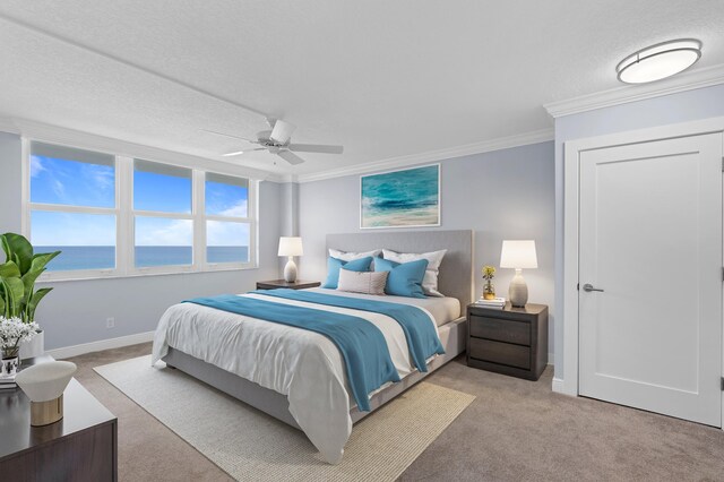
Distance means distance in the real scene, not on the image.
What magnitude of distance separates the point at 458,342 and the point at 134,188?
4.43 metres

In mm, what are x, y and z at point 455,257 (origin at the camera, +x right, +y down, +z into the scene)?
(1159, 204, 4242)

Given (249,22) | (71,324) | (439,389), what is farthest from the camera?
(71,324)

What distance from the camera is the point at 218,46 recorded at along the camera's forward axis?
7.00ft

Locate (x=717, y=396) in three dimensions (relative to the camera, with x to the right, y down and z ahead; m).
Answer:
(2.48, 1.09, 2.38)

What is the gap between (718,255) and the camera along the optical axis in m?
2.38

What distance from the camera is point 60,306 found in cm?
375

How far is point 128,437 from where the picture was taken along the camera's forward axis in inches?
89.8

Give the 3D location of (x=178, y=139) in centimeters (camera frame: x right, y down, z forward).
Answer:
(-218, -120, 405)

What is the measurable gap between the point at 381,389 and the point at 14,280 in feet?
7.57

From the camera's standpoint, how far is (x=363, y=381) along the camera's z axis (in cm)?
223

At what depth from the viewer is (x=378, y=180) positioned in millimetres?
5090

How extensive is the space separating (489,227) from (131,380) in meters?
4.05

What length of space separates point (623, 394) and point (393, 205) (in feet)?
10.6

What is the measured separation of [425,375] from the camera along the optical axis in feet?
10.5

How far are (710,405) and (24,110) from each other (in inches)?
241

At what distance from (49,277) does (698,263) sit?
19.5 feet

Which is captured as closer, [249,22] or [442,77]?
[249,22]

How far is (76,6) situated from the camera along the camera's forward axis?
178cm

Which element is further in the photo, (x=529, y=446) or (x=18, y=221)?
(x=18, y=221)

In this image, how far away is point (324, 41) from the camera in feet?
6.81

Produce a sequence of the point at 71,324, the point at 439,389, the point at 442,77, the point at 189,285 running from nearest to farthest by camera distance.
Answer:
the point at 442,77 → the point at 439,389 → the point at 71,324 → the point at 189,285

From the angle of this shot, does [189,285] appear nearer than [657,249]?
No
